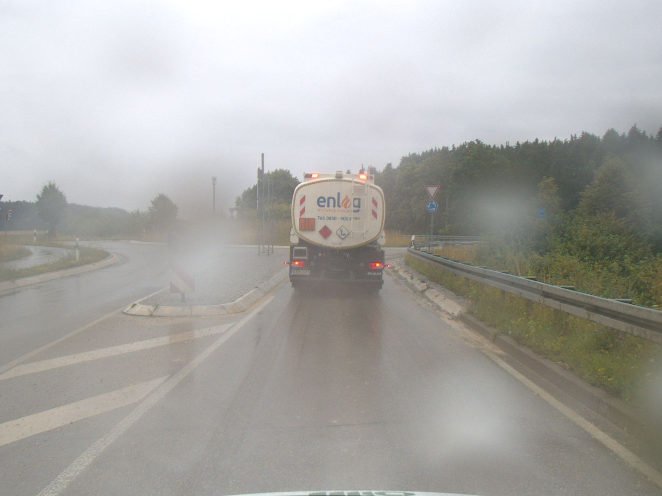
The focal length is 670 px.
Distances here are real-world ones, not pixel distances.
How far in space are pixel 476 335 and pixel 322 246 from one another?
6.65 metres

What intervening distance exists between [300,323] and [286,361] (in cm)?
95

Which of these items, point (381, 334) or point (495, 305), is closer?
point (495, 305)

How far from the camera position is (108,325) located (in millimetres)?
13175

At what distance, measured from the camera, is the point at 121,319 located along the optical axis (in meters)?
13.3

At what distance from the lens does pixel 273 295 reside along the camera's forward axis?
16775mm

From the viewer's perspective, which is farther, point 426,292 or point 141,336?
point 426,292

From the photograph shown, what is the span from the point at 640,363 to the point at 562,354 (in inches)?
53.7

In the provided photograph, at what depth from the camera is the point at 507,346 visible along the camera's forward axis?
9619 millimetres

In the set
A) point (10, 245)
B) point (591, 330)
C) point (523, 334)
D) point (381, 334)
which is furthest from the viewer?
point (10, 245)

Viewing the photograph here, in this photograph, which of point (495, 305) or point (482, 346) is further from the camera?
point (495, 305)

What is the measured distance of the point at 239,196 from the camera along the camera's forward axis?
13827 millimetres

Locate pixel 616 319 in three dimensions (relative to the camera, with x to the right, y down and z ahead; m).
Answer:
(3.13, 0.75, 7.35)

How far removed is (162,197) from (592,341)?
8.69 m

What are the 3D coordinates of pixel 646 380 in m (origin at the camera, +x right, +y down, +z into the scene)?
(2.87, 1.15, 6.10)

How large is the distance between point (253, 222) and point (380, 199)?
431 cm

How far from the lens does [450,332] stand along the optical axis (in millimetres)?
11211

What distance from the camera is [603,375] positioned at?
673 cm

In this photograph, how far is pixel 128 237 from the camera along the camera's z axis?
13.4 metres

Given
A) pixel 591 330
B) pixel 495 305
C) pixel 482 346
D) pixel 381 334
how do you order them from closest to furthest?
pixel 591 330 → pixel 482 346 → pixel 495 305 → pixel 381 334

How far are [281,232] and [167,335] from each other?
4459 millimetres

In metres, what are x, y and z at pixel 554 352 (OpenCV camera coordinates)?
(2.74, 1.22, 8.23)

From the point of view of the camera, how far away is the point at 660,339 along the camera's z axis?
627cm
